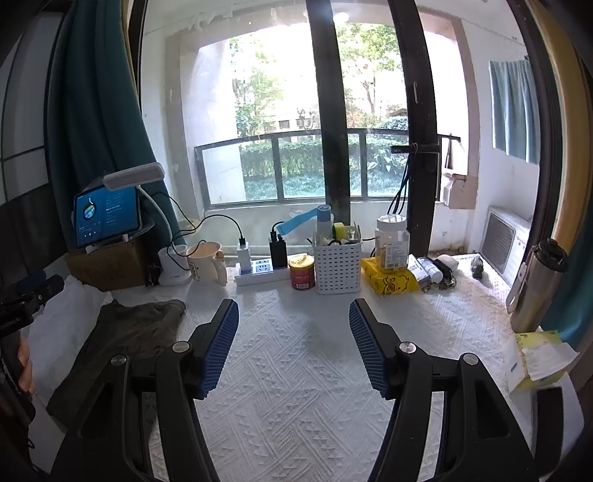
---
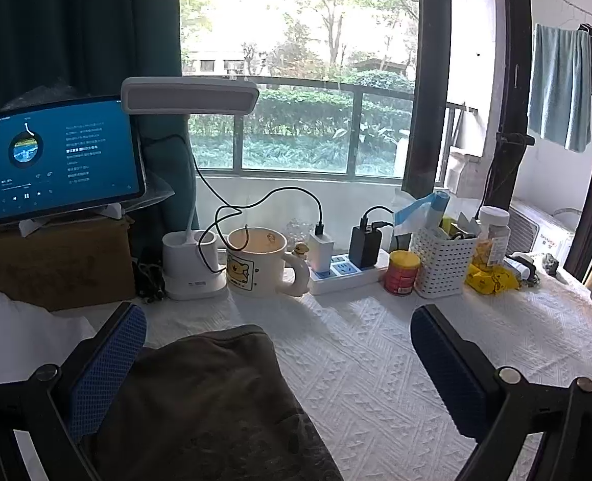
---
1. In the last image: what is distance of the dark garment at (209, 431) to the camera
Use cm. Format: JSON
{"result_cm": 24.1}
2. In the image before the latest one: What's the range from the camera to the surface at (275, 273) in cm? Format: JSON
{"result_cm": 53.4}
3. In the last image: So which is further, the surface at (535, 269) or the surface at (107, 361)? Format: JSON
{"result": "surface at (535, 269)"}
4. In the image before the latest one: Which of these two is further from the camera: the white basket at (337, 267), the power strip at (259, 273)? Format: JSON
{"result": "power strip"}
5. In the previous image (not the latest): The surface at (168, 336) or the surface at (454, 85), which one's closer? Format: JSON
{"result": "surface at (168, 336)"}
